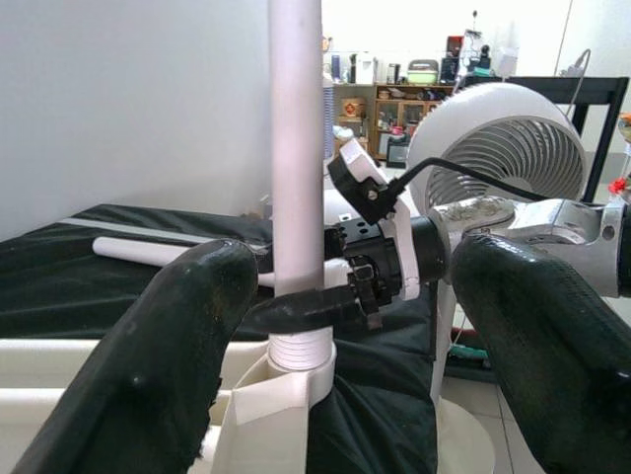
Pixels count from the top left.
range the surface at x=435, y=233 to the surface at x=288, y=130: 122 mm
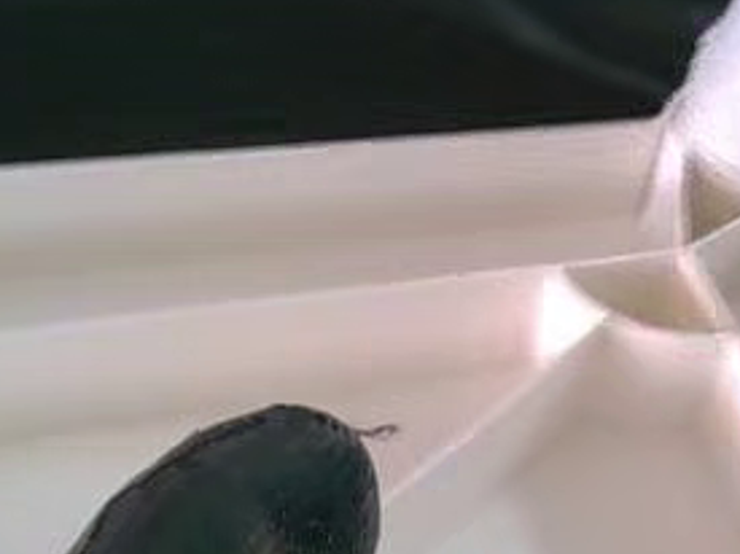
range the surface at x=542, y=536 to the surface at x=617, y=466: 22 mm
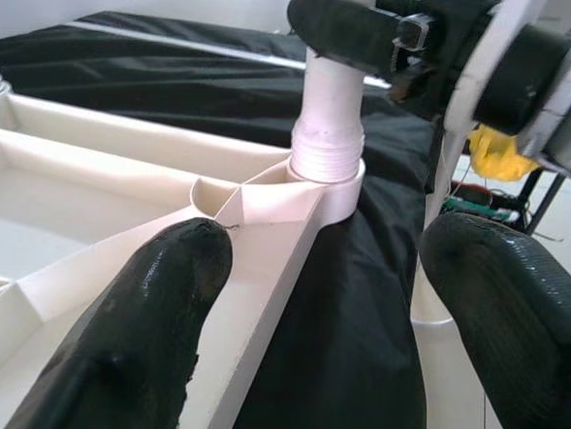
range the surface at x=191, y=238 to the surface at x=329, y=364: 131 mm
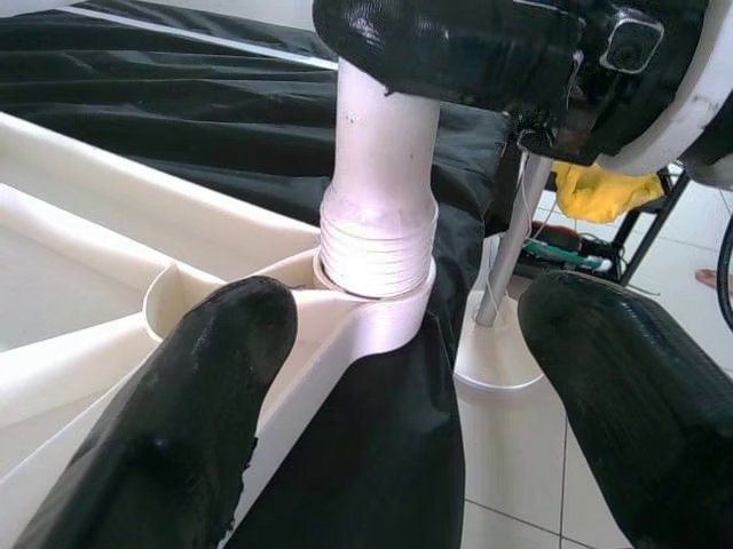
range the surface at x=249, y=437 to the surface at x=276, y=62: 464 mm
